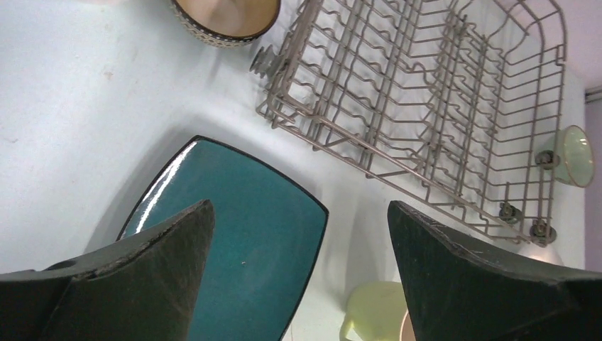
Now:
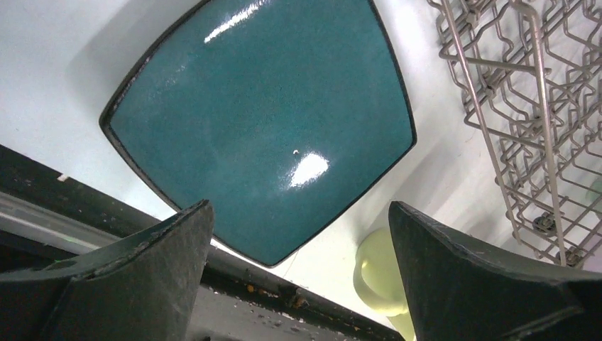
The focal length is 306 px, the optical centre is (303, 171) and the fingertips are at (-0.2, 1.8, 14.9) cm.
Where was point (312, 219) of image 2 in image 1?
[282, 307]
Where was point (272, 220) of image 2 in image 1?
[250, 322]
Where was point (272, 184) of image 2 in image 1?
[237, 293]
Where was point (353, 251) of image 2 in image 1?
[343, 318]
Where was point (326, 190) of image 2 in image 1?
[282, 279]
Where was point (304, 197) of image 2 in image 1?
[267, 291]
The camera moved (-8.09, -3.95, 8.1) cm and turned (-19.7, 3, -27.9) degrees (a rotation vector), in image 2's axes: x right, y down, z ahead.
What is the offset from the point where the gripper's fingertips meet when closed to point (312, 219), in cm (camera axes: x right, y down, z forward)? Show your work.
Match in image 1: (282, 307)
Lens distortion: small
Without the rotation = (282, 307) rotated by (19.7, -3, 27.9) degrees = (235, 171)
Parallax in x = 235 - 312 = -77 px
Pixels from centre = 235 - 303 = -68 px
Depth = (focal length * move right - pixels from centre * move ahead) / parallax = (306 * (-8.09) - (-68) * 8.1) / (-77) = (-2475.54 - (-550.8)) / (-77) = -1924.74 / (-77) = 25.0 cm
Right of the camera = (x - centre x) * depth / focal length = (312 - 303) * 25.0 / 306 = 0.7 cm
Down from the camera = (y - centre y) * depth / focal length = (219 - 171) * 25.0 / 306 = 3.9 cm
From the fingertips = (right, down, depth) - fingertips = (0.7, 3.9, 25.0) - (-0.2, 1.8, 14.9) = (0.9, 2.1, 10.1) cm
If I closed now, would that point be between the fingertips? no
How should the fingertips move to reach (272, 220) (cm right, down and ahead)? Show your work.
Match in image 1: (250, 322)
Lens distortion: small
Without the rotation = (250, 322) rotated by (19.7, -3, 27.9) degrees = (203, 169)
Parallax in x = 203 - 272 = -69 px
Pixels from centre = 203 - 303 = -100 px
Depth = (focal length * move right - pixels from centre * move ahead) / parallax = (306 * (-8.09) - (-100) * 8.1) / (-69) = (-2475.54 - (-810)) / (-69) = -1665.54 / (-69) = 24.1 cm
Right of the camera = (x - centre x) * depth / focal length = (272 - 303) * 24.1 / 306 = -2.4 cm
Down from the camera = (y - centre y) * depth / focal length = (220 - 171) * 24.1 / 306 = 3.9 cm
From the fingertips = (right, down, depth) - fingertips = (-2.4, 3.9, 24.1) - (-0.2, 1.8, 14.9) = (-2.2, 2.1, 9.2) cm
If I closed now, would that point be between the fingertips? no
